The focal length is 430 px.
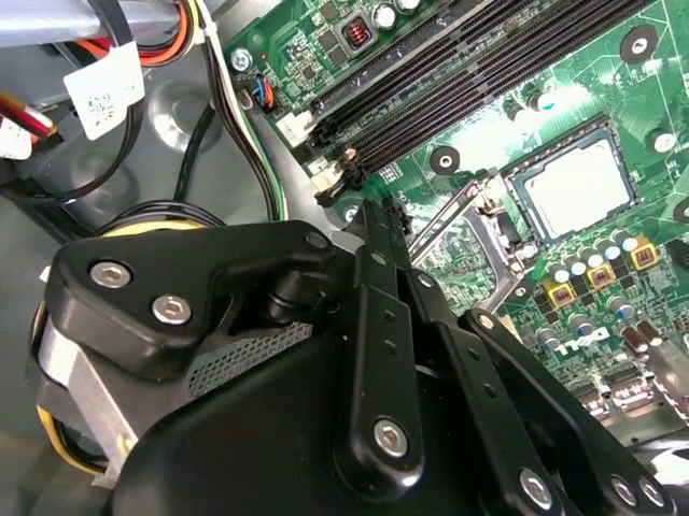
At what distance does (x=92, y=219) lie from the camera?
0.199 metres

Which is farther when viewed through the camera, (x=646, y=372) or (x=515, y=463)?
(x=646, y=372)

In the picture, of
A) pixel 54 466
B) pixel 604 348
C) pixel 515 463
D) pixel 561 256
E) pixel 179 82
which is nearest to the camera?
pixel 515 463

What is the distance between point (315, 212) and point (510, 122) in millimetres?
88

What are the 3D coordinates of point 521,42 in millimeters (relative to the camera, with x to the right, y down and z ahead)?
(61, -73, 145)

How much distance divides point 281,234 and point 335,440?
57 mm

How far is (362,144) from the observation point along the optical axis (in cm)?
16.4

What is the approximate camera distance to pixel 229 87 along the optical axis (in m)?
0.149

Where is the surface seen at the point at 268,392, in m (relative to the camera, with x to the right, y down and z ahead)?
(-0.012, 0.023, 0.070)

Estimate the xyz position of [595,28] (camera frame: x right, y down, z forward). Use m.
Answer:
(0.086, -0.077, 0.143)

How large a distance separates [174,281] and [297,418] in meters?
0.034

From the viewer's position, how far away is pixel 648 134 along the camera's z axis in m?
0.162

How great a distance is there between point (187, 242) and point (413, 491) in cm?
6.4

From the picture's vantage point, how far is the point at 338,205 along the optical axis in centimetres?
18.2

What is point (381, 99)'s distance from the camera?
0.155 meters

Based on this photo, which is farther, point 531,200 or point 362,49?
point 531,200

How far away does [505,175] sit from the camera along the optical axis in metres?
0.169

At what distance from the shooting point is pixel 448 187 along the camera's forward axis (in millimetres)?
176

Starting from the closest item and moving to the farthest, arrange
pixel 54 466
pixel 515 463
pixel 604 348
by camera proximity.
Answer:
pixel 515 463
pixel 54 466
pixel 604 348

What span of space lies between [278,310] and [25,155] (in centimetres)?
8.5

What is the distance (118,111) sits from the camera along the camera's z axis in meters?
0.092

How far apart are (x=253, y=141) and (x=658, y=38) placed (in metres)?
0.147

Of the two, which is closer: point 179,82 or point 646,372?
point 179,82
